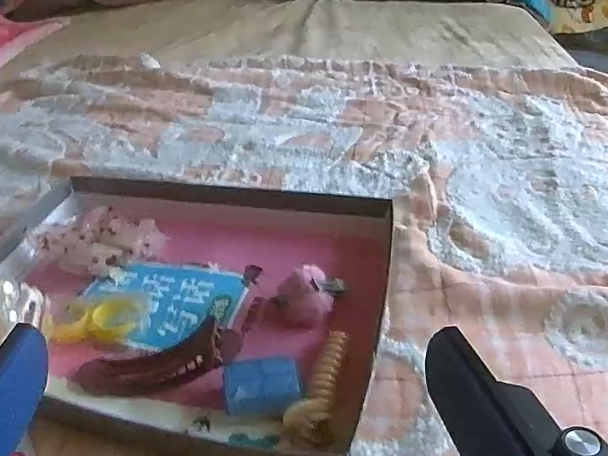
Give your best guess for how wide the small blue box is. A rough figure will do. Spell it out.
=> four centimetres
As seen in the photo, which lies farther from the camera: the small blue box or the bedspread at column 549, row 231?
=> the bedspread
